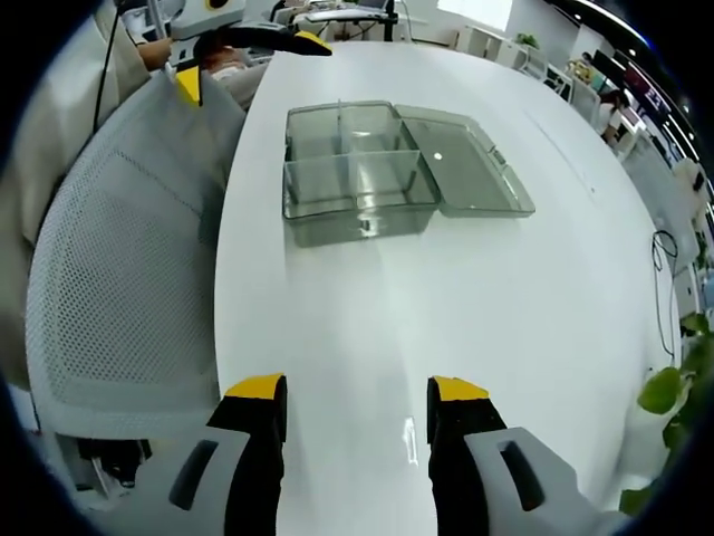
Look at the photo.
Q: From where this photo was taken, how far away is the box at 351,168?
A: About 0.181 m.
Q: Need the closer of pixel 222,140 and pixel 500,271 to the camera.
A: Pixel 500,271.
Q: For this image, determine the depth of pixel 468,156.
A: About 0.212 m.
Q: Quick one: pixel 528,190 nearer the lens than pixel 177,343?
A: No.
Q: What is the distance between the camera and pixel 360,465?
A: About 0.131 m.
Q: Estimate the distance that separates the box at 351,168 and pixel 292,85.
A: About 0.326 m.
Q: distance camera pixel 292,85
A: About 0.328 m.
